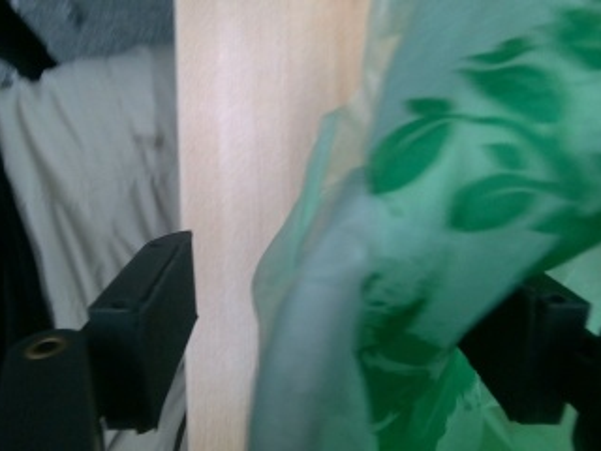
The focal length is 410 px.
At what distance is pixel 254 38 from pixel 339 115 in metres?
0.061

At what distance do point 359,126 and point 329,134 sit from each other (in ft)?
0.049

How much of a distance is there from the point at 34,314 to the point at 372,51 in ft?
0.828

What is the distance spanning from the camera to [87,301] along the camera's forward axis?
0.857ft

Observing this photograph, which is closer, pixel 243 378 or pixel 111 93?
pixel 243 378

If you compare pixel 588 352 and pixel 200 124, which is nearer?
pixel 588 352

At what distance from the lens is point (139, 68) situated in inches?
11.99

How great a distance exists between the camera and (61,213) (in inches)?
10.49

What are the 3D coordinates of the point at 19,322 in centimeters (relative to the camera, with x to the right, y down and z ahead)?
(-17.1, 5.9, 23.9)

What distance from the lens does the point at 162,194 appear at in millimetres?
286

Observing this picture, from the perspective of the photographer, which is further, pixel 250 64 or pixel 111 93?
pixel 111 93

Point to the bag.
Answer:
[449, 233]

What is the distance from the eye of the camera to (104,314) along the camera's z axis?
2.55 inches

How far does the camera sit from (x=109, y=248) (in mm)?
278

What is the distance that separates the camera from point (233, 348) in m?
0.203

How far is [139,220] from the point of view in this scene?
0.285 metres

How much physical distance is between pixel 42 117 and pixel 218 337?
210 millimetres

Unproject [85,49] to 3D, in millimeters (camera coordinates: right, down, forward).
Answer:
(-489, -399, 899)
